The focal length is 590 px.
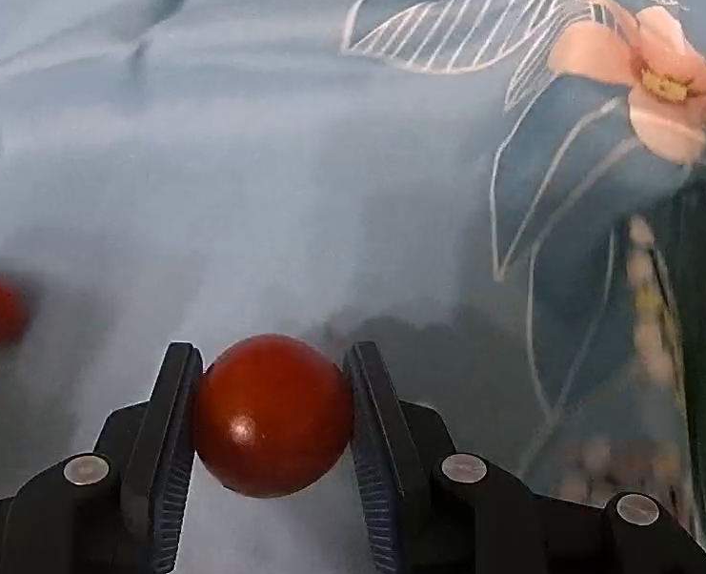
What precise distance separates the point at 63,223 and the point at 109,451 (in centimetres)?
15.8

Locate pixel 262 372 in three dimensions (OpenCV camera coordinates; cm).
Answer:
(-1.6, 1.5, 10.3)

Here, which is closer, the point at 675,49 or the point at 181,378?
the point at 181,378

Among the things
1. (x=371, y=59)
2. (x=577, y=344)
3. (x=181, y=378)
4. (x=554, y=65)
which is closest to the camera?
(x=181, y=378)

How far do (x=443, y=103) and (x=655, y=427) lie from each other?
0.135m

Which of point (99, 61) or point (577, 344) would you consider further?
point (99, 61)

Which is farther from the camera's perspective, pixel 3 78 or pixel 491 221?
pixel 3 78

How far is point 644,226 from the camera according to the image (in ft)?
0.486

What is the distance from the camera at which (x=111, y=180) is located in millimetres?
218

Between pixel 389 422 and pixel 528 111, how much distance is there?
135 mm

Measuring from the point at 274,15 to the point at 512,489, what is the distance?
0.194 metres

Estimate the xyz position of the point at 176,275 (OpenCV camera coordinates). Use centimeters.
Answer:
(-6.1, -0.3, 19.7)

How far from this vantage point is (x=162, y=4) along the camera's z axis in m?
0.233

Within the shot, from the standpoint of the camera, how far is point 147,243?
20.3 cm

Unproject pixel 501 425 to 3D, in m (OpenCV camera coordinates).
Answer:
(0.043, 0.040, 0.161)

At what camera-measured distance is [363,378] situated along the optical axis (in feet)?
0.358

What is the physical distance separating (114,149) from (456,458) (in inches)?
7.79

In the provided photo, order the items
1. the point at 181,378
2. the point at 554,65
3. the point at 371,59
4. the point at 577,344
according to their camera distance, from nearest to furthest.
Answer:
the point at 181,378
the point at 577,344
the point at 554,65
the point at 371,59

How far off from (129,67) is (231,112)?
0.049 meters

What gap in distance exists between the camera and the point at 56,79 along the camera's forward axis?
0.718 feet

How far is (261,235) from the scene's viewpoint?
199 millimetres

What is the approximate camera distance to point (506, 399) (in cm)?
16.4

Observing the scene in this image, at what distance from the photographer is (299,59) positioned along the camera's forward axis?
0.209m
